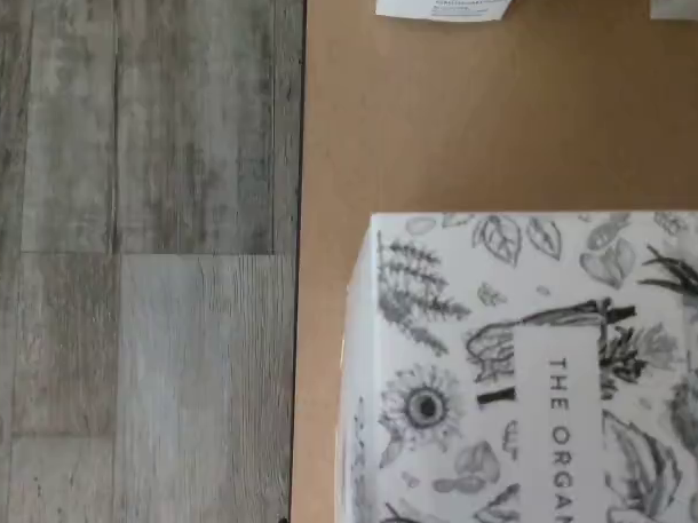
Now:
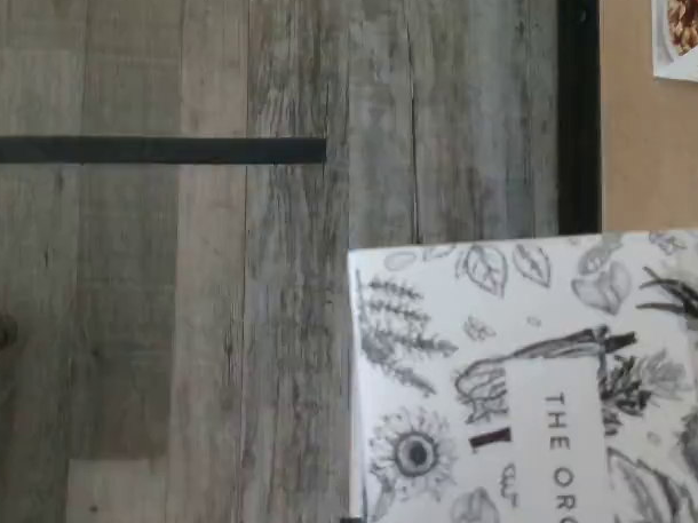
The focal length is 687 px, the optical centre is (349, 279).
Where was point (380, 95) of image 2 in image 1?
[73, 51]
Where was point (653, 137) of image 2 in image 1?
[371, 98]
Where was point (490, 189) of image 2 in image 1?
[216, 172]
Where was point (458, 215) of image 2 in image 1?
[172, 206]
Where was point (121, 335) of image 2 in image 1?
out of view
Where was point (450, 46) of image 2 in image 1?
out of view
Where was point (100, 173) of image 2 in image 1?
out of view
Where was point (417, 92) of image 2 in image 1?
[122, 46]
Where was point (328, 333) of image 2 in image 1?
out of view
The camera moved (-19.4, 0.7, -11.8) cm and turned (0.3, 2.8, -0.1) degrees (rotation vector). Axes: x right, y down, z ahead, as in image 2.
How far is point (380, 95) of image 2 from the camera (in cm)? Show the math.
Match in image 1: (73, 51)
Lens distortion: small
With the camera's turn undone = (73, 51) rotated by (-0.3, -2.8, 0.1) degrees = (34, 50)
Disparity in x = 34 - 380 = -346 px
Pixels from centre = 34 - 349 = -315 px
Depth = (focal length * move right - pixels from centre * move ahead) / disparity = (687 * (-19.4) - (-315) * (-11.8)) / (-346) = (-13327.8 - 3717) / (-346) = -17044.8 / (-346) = 49.3 cm
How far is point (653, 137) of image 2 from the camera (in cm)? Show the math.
Match in image 1: (371, 98)
Lens distortion: small
With the camera's turn undone = (371, 98) rotated by (-0.3, -2.8, 0.1) degrees = (338, 102)
Disparity in x = 338 - 653 = -315 px
Pixels from centre = 338 - 349 = -11 px
Depth = (focal length * move right - pixels from centre * move ahead) / disparity = (687 * (-19.4) - (-11) * (-11.8)) / (-315) = (-13327.8 - 129.8) / (-315) = -13457.6 / (-315) = 42.7 cm
